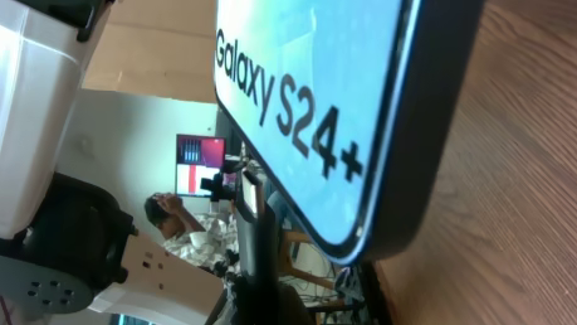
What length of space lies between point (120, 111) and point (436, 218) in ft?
11.109

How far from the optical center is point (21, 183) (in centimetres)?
25.5

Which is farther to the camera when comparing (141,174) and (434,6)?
(141,174)

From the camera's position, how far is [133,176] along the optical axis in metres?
3.586

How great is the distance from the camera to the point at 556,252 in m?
0.279

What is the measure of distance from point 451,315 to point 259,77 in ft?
1.258

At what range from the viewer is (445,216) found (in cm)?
40.8

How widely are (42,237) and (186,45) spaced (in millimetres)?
586

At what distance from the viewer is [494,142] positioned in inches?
13.66

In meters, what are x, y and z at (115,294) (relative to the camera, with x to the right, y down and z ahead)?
(-0.143, 0.108, 0.333)

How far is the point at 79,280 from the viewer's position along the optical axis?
0.299 metres

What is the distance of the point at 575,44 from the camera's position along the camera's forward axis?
0.277m

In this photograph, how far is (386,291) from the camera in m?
0.519

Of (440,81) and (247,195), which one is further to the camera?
(247,195)

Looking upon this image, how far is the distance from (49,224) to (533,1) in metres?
0.409

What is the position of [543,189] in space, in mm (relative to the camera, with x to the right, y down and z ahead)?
(180, 19, 294)

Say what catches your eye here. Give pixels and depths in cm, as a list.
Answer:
- phone [333, 44]: 4.6 cm

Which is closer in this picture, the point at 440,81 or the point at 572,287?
the point at 440,81
